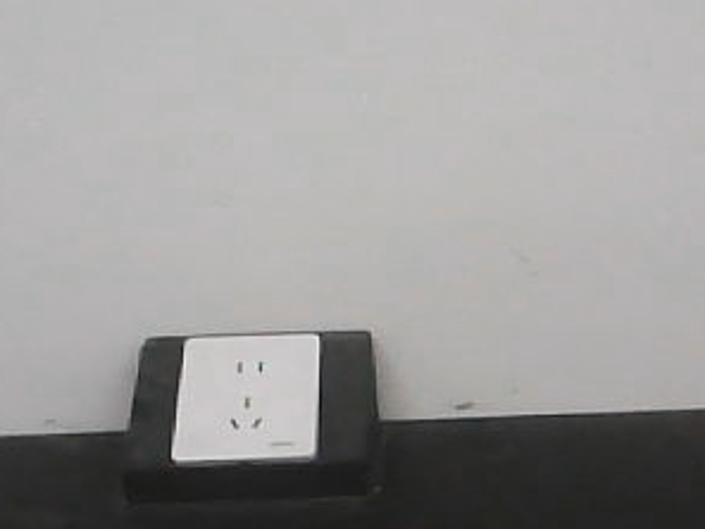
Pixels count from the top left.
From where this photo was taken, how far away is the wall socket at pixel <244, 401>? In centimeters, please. 72.5 cm
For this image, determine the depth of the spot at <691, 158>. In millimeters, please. 704 mm
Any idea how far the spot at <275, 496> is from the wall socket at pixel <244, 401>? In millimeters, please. 62 mm
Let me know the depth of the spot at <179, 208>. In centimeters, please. 74.3 cm
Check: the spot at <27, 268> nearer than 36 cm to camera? No
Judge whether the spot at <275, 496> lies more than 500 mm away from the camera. Yes
